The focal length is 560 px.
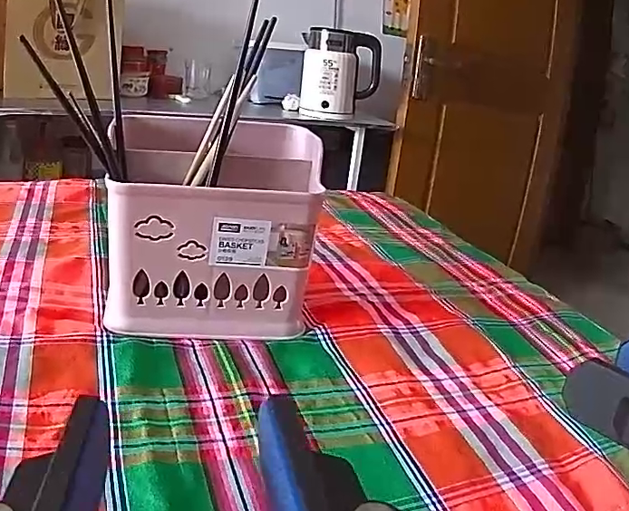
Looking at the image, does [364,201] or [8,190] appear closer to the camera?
[8,190]

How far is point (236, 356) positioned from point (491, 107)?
154.7 centimetres

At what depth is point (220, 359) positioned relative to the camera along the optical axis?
1.176 feet

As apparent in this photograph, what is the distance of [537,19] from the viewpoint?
65.20 inches

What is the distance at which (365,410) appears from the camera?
337mm

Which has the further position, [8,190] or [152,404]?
[8,190]

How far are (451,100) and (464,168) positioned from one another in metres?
0.230

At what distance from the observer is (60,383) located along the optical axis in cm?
30.1

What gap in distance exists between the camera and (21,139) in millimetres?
1397

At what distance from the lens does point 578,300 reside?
2.535 m

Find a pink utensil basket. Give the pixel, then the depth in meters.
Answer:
[209,258], 0.368 meters

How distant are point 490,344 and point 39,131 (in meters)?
1.412

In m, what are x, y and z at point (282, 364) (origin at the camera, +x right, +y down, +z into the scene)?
(-0.020, 0.073, 0.368)

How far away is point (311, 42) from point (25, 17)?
2.421ft

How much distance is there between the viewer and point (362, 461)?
0.959 feet

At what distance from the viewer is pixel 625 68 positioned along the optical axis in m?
3.172

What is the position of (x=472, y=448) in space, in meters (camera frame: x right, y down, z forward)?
(0.100, 0.115, 0.317)

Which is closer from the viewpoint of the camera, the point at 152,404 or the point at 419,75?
the point at 152,404
